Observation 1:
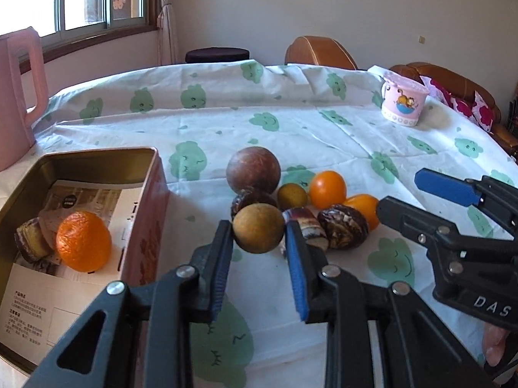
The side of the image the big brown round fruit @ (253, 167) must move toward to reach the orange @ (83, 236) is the left.
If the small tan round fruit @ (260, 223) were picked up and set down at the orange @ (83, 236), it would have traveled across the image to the left.
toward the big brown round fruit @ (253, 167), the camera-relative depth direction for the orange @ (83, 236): farther
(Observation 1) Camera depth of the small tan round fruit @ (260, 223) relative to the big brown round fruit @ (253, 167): closer.
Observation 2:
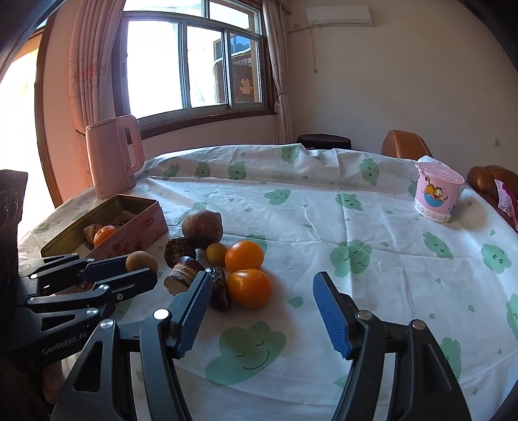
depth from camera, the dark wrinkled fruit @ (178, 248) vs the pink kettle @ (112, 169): closer
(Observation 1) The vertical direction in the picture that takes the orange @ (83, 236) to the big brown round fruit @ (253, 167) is up.
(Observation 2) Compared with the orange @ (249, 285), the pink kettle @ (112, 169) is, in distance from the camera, farther.
